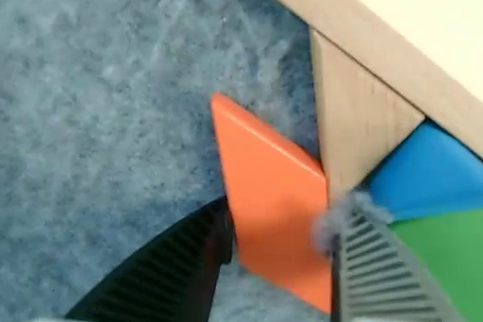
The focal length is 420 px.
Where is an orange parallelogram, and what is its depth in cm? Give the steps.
Pixel: (269, 189)
Edge pixels: (230, 210), (326, 192)
Span in the image = sqrt((326 - 230)^2 + (210 - 192)^2) = 98 px
True span: about 2.6 cm
Depth = focal length * true span / span in the image = 420 * 2.6 / 98 = 11.1 cm
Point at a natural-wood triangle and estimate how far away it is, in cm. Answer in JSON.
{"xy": [354, 117], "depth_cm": 10.2}
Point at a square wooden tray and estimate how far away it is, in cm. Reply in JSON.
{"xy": [354, 17], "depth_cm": 8.9}
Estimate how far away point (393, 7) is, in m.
0.09
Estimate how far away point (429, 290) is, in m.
0.09
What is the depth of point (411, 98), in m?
0.10
